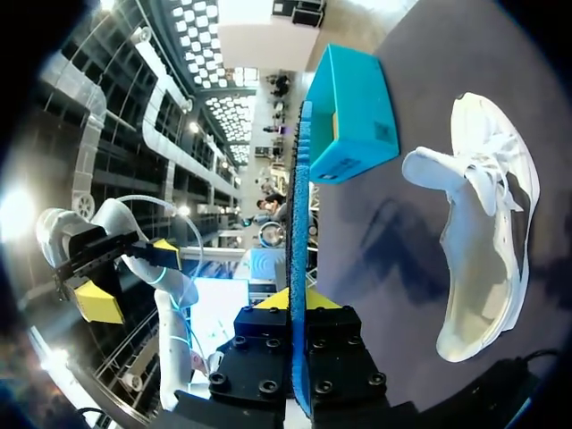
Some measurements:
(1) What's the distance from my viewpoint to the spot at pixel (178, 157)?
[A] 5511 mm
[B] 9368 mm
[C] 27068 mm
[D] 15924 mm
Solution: A
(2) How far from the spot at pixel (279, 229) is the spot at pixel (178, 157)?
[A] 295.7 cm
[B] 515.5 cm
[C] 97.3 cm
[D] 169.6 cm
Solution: B
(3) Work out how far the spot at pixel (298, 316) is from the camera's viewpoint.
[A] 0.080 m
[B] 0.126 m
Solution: A
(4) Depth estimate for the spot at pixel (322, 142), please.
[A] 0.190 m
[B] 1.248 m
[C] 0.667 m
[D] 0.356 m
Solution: C
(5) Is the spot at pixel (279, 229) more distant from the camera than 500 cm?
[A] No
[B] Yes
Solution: A
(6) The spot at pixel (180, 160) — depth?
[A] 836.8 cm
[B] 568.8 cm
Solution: B
